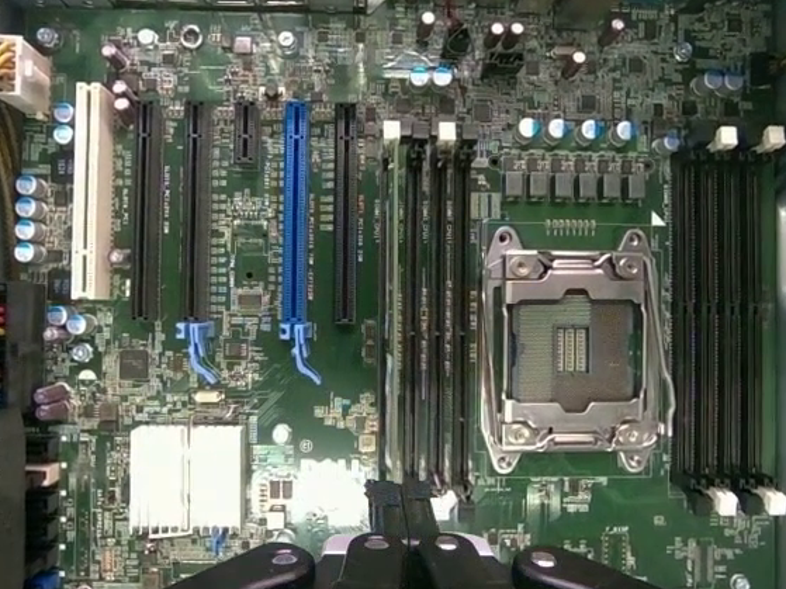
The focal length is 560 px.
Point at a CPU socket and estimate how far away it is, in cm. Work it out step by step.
Pixel: (568, 318)
Edge pixels: (568, 251), (572, 450)
Size in pixels = √((572 − 568)² + (450 − 251)²) = 199 px
Physical size ≈ 8.3 cm
Depth = focal length × physical size / size in pixels = 560 × 8.3 / 199 = 23.4 cm
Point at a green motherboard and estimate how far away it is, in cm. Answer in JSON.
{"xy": [322, 437], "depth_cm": 23.0}
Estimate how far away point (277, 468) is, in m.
0.229
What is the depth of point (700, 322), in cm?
23.3
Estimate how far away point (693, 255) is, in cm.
23.5
